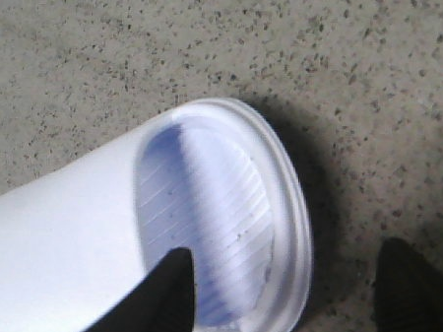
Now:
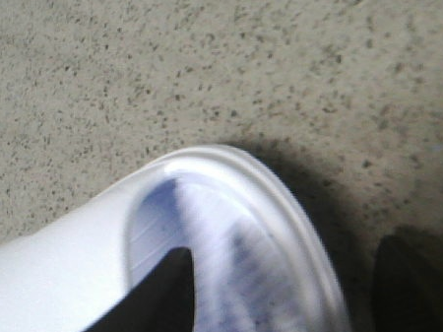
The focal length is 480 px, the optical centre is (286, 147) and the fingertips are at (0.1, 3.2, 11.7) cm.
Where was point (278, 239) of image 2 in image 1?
[263, 170]
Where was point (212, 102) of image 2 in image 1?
[215, 69]
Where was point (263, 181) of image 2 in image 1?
[255, 124]
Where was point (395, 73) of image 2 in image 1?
[364, 37]
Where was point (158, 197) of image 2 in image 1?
[164, 144]
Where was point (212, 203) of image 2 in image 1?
[210, 143]
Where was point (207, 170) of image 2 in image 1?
[207, 114]
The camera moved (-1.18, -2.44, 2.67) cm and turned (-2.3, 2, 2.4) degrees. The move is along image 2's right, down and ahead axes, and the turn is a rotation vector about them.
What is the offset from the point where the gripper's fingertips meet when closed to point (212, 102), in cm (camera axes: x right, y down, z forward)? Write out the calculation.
Match in image 1: (215, 69)
Lens distortion: small
Corrected for the turn = (215, 69) rotated by (2.3, -2, -2.4) degrees = (194, 52)
Parallax in y = 52 − 102 = -50 px
Pixels from centre = 52 − 147 = -95 px
Depth = (focal length × move down − pixels from centre × move ahead) / parallax = (480 × (-2.44) − (-95) × 2.67) / (-50) = (-1171.2 − (-253.65)) / (-50) = -917.55 / (-50) = 18.4 cm
Right of the camera = (x − centre x) × depth / focal length = (212 − 286) × 18.4 / 480 = -2.8 cm
Down from the camera = (y − centre y) × depth / focal length = (102 − 147) × 18.4 / 480 = -1.7 cm
Offset = (right, down, depth) − fingertips = (-2.8, -1.7, 18.4) − (0.1, 3.2, 11.7) = (-2.9, -4.9, 6.7) cm
Between the fingers? no
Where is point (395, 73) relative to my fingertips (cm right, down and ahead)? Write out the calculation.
Match in image 1: (364, 37)
Lens distortion: small
Corrected for the turn = (364, 37) rotated by (2.3, -2, -2.4) degrees = (343, 14)
Parallax in y = 14 − 73 = -59 px
Pixels from centre = 14 − 147 = -133 px
Depth = (focal length × move down − pixels from centre × move ahead) / parallax = (480 × (-2.44) − (-133) × 2.67) / (-59) = (-1171.2 − (-355.11)) / (-59) = -816.09 / (-59) = 13.8 cm
Right of the camera = (x − centre x) × depth / focal length = (395 − 286) × 13.8 / 480 = 3.1 cm
Down from the camera = (y − centre y) × depth / focal length = (73 − 147) × 13.8 / 480 = -2.1 cm
Offset = (right, down, depth) − fingertips = (3.1, -2.1, 13.8) − (0.1, 3.2, 11.7) = (3.0, -5.3, 2.1) cm
Between the fingers? no
